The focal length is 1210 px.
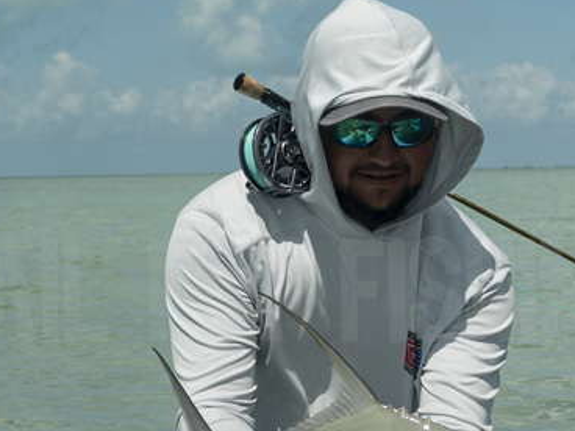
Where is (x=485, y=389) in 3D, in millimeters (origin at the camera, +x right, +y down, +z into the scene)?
(648, 575, 3963)

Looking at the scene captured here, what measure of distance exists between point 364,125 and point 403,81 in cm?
18

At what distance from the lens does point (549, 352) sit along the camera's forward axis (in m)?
10.7

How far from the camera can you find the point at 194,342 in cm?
384

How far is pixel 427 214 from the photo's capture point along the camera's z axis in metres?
4.13

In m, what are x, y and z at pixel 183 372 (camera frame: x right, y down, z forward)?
(-0.30, 0.47, 3.79)

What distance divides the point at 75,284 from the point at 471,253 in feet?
46.5

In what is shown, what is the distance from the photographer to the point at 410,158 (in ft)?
12.4

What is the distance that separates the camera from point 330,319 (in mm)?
3973

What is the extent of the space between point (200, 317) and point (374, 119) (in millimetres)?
817

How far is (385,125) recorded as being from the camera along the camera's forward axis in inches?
145

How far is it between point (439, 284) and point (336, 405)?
100 cm

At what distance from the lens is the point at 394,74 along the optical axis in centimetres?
364

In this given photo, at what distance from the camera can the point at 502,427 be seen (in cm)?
796

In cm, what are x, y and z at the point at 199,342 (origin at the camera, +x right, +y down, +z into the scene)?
(-26, 39, 383)

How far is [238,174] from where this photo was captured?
419cm
